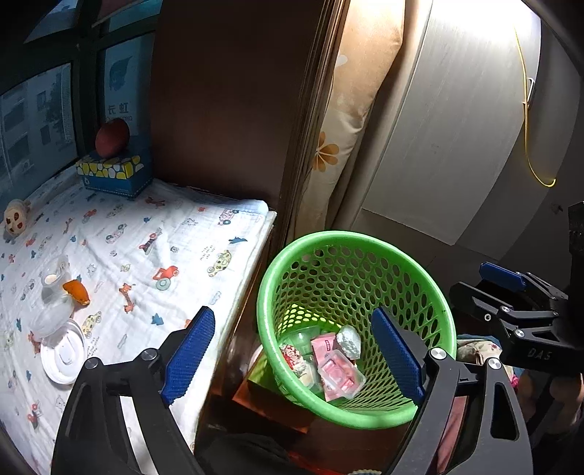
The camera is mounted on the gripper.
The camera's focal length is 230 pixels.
Find out if the floral cushion at <347, 128> is farther than 100 cm from the camera
True or false?
False

Can you estimate how far the cartoon-print sheet at <153, 234> is from the floral cushion at <347, 128>? Give it in cm. A rough figure will do. Tell me briefly.
Roughly 55 cm.

Which one is more in the foreground, the pale wardrobe at <456, 128> or the cartoon-print sheet at <153, 234>? Tell me briefly.
The cartoon-print sheet, I think.

What distance separates the blue-and-yellow tissue box at <112, 171> from the camera? Give it in cm. A rough figure will do. Tell me briefly.
Its depth is about 33 cm.

